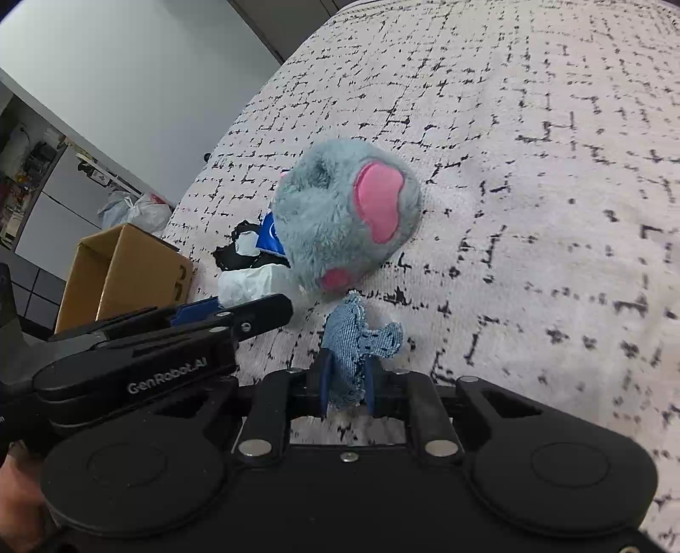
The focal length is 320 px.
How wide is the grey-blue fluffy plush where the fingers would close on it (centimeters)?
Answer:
Approx. 9.3 cm.
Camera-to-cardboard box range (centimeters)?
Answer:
Approx. 23.1 cm.
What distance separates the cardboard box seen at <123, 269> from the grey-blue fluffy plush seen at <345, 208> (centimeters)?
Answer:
Approx. 21.2 cm.
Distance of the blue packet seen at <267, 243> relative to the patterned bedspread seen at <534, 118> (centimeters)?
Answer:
Approx. 22.8 cm.
